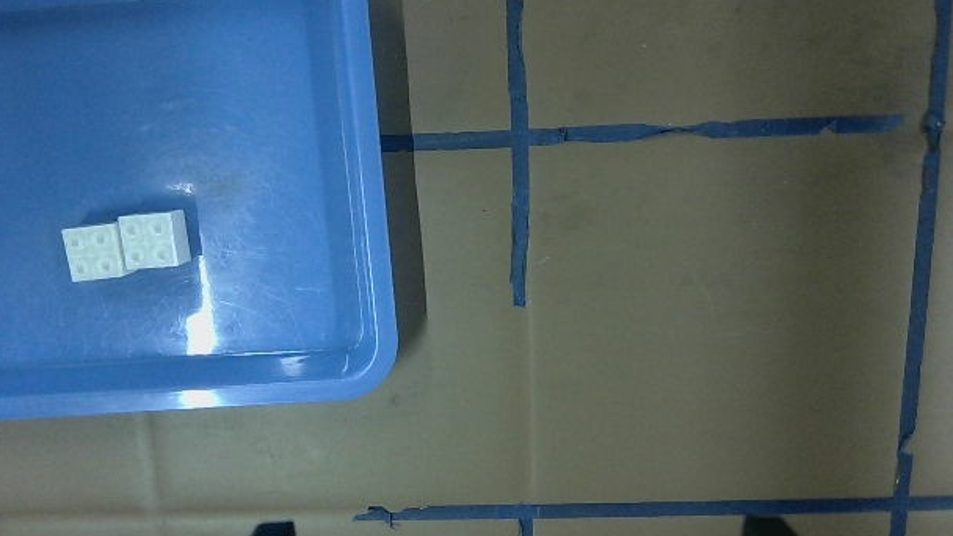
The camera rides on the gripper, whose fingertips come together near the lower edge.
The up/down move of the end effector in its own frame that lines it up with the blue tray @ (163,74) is 14.3 cm up.
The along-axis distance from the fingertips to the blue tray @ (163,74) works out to 28.5 cm.
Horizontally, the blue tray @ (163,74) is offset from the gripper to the left.
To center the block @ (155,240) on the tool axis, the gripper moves 19.2 cm to the left and 4.6 cm up.
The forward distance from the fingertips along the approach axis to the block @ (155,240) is 27.5 cm.
